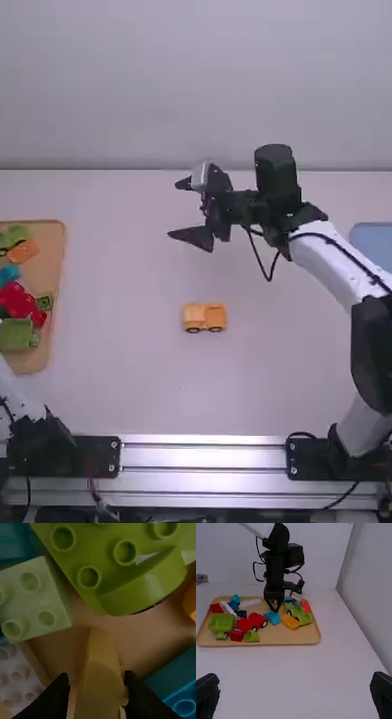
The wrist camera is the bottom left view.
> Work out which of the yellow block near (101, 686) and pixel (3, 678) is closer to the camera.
Going with the yellow block near (101, 686).
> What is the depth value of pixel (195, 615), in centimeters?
Looks like 7.0 centimeters.
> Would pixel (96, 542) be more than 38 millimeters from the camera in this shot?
Yes.
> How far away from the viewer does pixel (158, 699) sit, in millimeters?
62 millimeters or so.
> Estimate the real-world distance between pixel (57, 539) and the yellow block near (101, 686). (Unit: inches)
About 2.5 inches.
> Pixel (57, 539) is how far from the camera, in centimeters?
6.0 centimeters or so.
